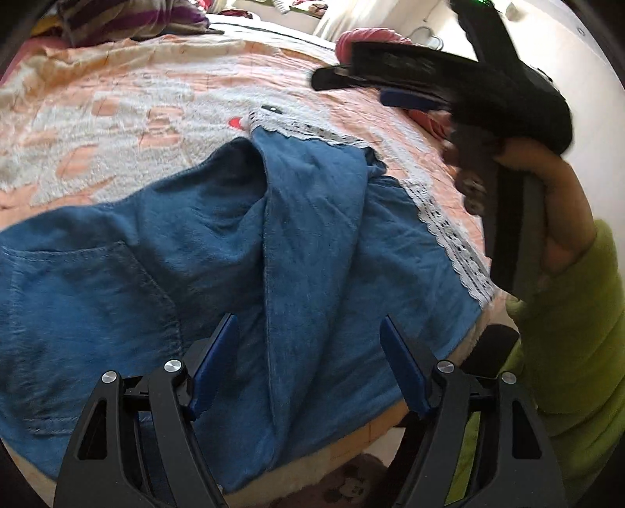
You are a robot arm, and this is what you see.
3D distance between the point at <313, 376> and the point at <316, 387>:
0.7 centimetres
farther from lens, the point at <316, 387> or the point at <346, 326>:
the point at <346, 326>
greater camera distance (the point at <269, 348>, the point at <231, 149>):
the point at <231, 149>
